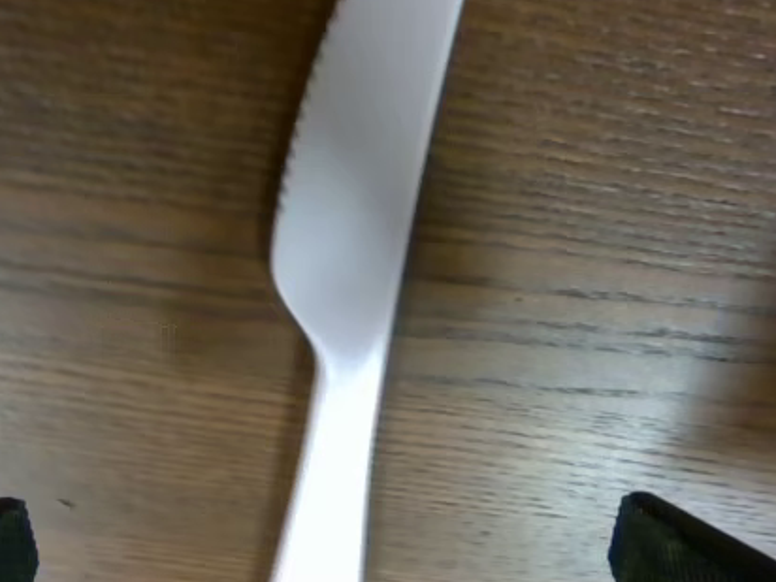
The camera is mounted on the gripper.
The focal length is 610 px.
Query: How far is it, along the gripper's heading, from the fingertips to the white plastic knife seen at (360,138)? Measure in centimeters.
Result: 3.2 cm
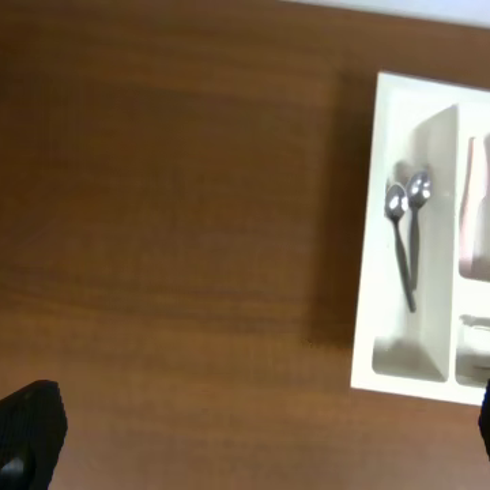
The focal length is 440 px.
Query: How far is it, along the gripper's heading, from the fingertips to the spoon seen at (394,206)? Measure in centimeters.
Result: 38.1 cm
